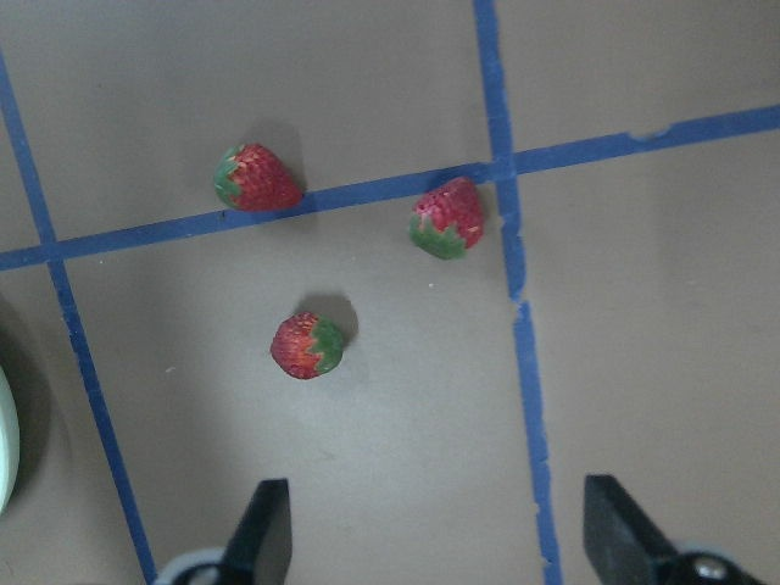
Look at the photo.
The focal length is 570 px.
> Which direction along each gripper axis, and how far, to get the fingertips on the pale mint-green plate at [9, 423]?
22.0 cm left, then 2.7 cm down, then 13.9 cm forward.
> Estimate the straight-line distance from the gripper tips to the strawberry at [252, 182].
About 15.4 cm.
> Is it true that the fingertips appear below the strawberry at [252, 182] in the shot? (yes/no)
Yes.
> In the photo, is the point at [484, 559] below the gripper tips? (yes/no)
Yes.
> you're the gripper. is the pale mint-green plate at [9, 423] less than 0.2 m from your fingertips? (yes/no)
no
